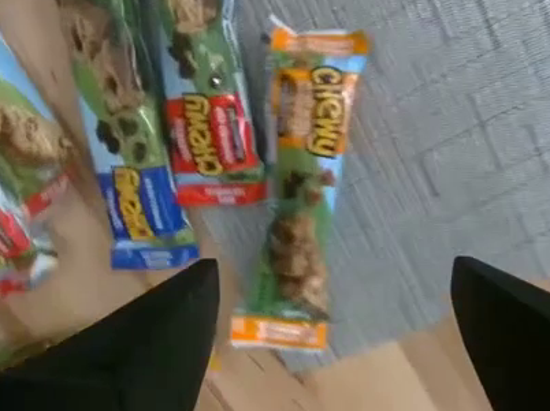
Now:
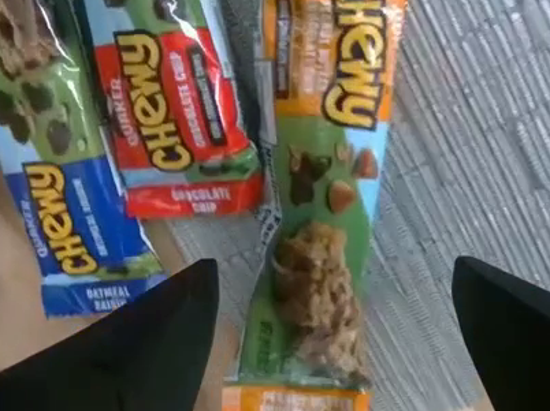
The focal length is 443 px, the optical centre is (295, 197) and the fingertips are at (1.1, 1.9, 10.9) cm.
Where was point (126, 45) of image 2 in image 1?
[189, 100]
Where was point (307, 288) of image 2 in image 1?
[291, 251]
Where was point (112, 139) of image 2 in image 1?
[172, 155]
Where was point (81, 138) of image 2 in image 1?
[152, 153]
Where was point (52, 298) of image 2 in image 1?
[118, 258]
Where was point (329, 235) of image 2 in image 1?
[305, 219]
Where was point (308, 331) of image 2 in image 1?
[290, 279]
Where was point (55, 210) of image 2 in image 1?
[130, 198]
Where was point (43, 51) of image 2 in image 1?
[134, 99]
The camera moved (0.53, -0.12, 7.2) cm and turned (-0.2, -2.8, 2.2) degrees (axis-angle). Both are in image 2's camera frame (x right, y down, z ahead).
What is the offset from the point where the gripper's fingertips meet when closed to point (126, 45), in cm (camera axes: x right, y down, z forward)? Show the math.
Same point in image 1: (189, 100)
Lens distortion: small
Without the rotation = (189, 100) rotated by (0.2, 2.8, -2.2) degrees = (208, 103)
Shift in x = 208 - 126 = 82 px
Pixels from centre = 208 - 295 = -87 px
Depth = (focal length * move right - pixels from centre * move ahead) / shift = (443 * 0.53 - (-87) * 7.2) / 82 = (234.79 - (-626.4)) / 82 = 861.19 / 82 = 10.5 cm
Right of the camera = (x - centre x) * depth / focal length = (126 - 295) * 10.5 / 443 = -4.0 cm
Down from the camera = (y - centre y) * depth / focal length = (45 - 197) * 10.5 / 443 = -3.6 cm
Offset = (right, down, depth) - fingertips = (-4.0, -3.6, 10.5) - (1.1, 1.9, 10.9) = (-5.1, -5.5, -0.4) cm
Between the fingers? no
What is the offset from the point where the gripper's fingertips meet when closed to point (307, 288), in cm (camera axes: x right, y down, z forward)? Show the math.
Same point in image 1: (291, 251)
Lens distortion: small
Without the rotation = (291, 251) rotated by (0.2, 2.8, -2.2) degrees = (315, 249)
Shift in y = 249 - 288 = -39 px
Pixels from centre = 249 - 197 = 52 px
Depth = (focal length * move down - pixels from centre * move ahead) / shift = (443 * (-0.12) - 52 * 7.2) / (-39) = (-53.16 - 374.4) / (-39) = -427.56 / (-39) = 11.0 cm
Right of the camera = (x - centre x) * depth / focal length = (307 - 295) * 11.0 / 443 = 0.3 cm
Down from the camera = (y - centre y) * depth / focal length = (288 - 197) * 11.0 / 443 = 2.3 cm
Offset = (right, down, depth) - fingertips = (0.3, 2.3, 11.0) - (1.1, 1.9, 10.9) = (-0.8, 0.4, 0.1) cm
Between the fingers? yes
